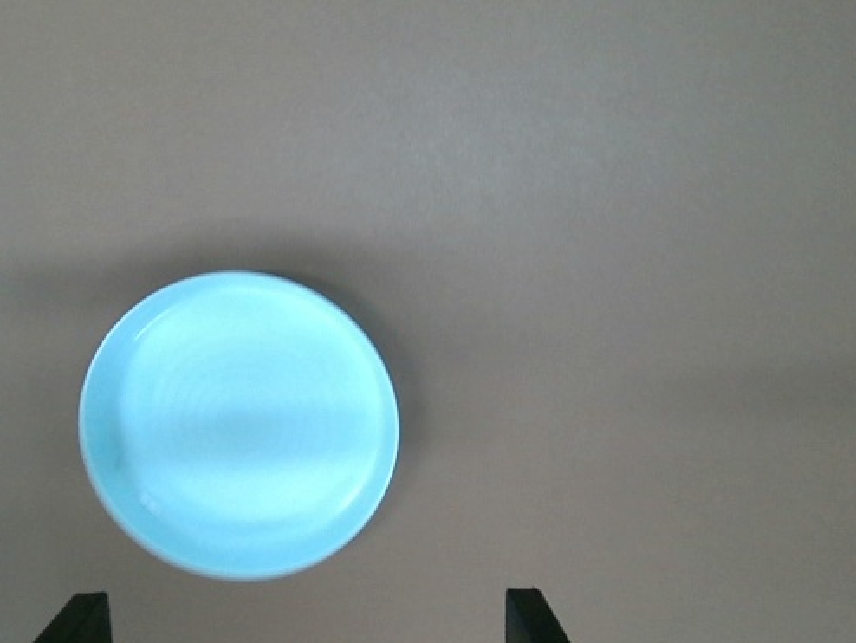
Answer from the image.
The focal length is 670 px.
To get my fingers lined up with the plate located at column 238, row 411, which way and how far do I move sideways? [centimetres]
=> left: 5.6 centimetres
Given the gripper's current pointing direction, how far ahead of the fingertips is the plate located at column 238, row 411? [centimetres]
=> 24.2 centimetres
